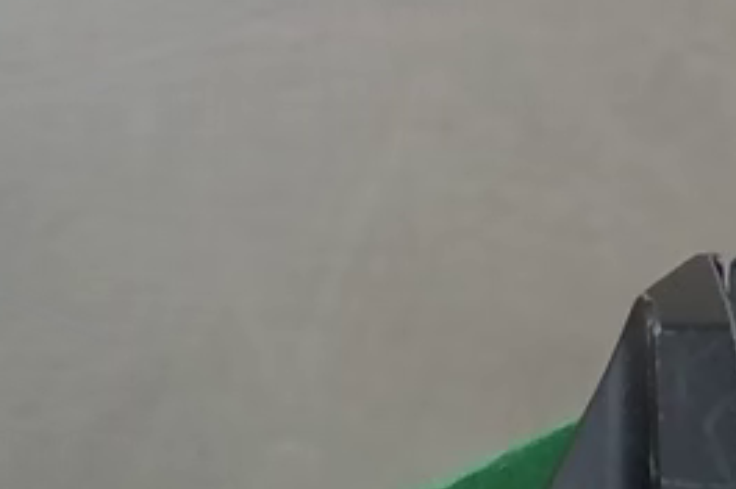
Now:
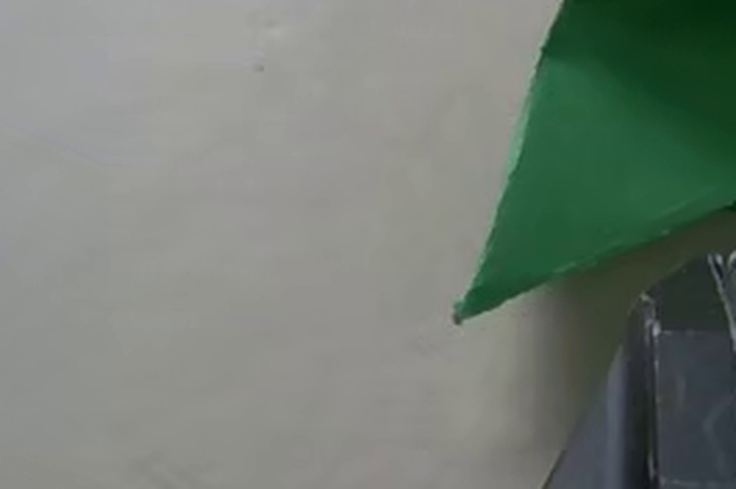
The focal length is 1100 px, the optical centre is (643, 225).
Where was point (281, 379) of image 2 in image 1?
out of view
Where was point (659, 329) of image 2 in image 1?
on the gripper
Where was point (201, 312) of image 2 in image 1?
out of view
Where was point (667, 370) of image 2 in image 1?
on the gripper
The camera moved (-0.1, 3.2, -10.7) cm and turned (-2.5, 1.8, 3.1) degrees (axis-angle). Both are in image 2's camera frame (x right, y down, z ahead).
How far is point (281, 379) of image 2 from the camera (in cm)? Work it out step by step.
Match in image 1: out of view, so can't triangulate
Depth ≈ 14.9 cm
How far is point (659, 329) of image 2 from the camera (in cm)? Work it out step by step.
Match in image 1: it moves with the camera, so can't triangulate
Depth ≈ 7.5 cm
